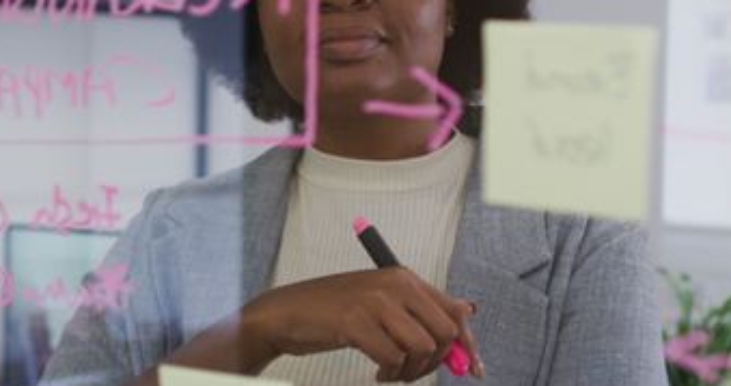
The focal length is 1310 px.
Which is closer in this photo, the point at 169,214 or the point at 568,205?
the point at 568,205

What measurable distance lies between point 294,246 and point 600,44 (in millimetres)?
271

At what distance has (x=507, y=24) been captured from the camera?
2.61 feet

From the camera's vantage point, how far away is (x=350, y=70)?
2.78 feet

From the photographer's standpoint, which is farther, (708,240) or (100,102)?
(100,102)

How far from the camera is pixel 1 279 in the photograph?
1.01 meters

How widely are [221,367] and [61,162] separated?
21 centimetres

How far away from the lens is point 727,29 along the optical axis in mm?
757

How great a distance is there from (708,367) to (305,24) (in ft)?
1.08

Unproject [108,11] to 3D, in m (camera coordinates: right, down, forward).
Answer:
(-0.19, -0.13, 0.94)

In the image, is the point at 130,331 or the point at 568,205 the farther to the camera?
the point at 130,331

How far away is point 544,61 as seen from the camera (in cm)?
78

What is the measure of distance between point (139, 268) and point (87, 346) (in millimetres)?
74

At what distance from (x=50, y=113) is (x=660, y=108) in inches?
18.3

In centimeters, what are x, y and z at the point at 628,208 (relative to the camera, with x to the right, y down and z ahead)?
(15, 1, 78)

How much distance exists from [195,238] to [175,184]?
0.14 feet

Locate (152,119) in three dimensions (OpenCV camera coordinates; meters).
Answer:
(-0.15, -0.05, 0.94)

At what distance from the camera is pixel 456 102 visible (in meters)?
0.82

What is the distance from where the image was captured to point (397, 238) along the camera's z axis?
88cm

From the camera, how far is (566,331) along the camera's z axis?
0.85 m

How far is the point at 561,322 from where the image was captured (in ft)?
2.78
